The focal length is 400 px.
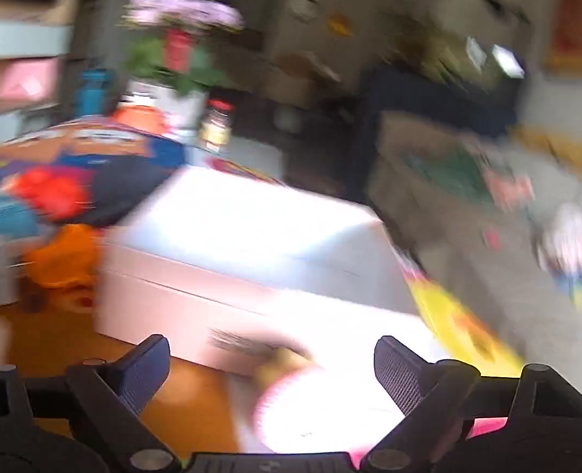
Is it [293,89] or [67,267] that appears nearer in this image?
[67,267]

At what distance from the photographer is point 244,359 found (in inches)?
9.32

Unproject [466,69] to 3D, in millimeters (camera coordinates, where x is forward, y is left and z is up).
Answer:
(2197, -1104, 1045)

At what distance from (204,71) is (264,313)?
1243 mm

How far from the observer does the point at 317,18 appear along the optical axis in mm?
4827

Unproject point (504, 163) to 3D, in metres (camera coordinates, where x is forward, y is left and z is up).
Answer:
(1.823, -1.086, 0.372)

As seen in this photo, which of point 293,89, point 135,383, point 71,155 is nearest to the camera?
point 135,383

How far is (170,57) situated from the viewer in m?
1.199

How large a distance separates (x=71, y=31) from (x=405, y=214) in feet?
7.773

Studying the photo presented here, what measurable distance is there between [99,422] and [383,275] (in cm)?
27.7

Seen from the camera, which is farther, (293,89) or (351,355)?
(293,89)

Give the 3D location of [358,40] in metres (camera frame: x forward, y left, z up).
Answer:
(4.810, -0.903, 2.564)

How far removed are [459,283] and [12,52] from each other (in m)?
2.341

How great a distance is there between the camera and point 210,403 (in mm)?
215

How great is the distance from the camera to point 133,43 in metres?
1.199

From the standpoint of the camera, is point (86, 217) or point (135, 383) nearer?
point (135, 383)

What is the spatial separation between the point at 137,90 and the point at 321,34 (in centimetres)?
441.2

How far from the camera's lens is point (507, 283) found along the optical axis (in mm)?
774

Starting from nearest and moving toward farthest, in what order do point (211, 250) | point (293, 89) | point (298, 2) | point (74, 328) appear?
point (74, 328), point (211, 250), point (293, 89), point (298, 2)

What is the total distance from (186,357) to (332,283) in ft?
0.585

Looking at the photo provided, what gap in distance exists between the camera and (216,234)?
39.5cm

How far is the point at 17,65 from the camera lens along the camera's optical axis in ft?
6.069

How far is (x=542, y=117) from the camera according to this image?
1832 millimetres
